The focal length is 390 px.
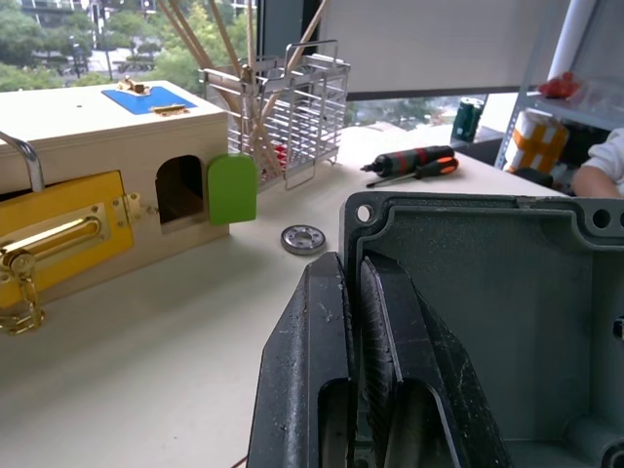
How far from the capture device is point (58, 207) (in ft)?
0.88

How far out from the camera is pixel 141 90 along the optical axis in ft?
1.23

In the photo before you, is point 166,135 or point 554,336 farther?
point 166,135

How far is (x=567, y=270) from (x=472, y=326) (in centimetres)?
3.3

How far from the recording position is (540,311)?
0.11 metres

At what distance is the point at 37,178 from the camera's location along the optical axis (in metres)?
0.25

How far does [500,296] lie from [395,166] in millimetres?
467

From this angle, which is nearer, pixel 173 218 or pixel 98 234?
pixel 98 234

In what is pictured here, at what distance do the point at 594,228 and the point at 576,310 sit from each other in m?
0.03

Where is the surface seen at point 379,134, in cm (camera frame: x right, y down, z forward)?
(12.7, -19.0, 73.7)

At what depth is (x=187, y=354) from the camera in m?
0.28

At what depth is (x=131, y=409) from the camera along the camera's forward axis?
239 mm

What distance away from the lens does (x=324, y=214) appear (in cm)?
45.6

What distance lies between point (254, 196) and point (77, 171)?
157 mm

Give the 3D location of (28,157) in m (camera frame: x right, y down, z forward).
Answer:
(-0.182, -0.048, 0.242)

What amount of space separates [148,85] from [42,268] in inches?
8.51

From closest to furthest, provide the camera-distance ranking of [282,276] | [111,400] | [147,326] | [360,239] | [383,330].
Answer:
[383,330] < [360,239] < [111,400] < [147,326] < [282,276]

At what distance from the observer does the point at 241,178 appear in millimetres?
365

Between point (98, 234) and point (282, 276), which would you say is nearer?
point (98, 234)

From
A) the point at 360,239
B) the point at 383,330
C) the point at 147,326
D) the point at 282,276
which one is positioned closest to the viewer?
the point at 383,330

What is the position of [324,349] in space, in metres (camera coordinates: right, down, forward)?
(0.002, 0.020, 0.065)

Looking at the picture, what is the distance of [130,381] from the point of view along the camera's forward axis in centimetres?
25.5

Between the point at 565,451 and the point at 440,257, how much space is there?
0.07 metres
